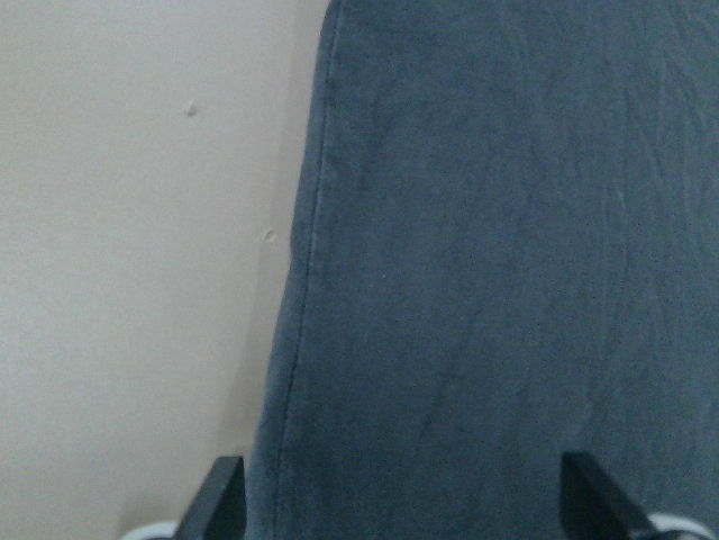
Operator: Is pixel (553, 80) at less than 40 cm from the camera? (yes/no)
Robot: yes
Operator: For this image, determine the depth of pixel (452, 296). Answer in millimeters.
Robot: about 181 mm
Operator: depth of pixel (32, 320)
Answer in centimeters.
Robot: about 14.0 cm
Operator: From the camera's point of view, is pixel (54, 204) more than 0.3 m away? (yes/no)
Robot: no
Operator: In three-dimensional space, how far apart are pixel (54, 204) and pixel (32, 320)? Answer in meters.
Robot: about 0.033 m
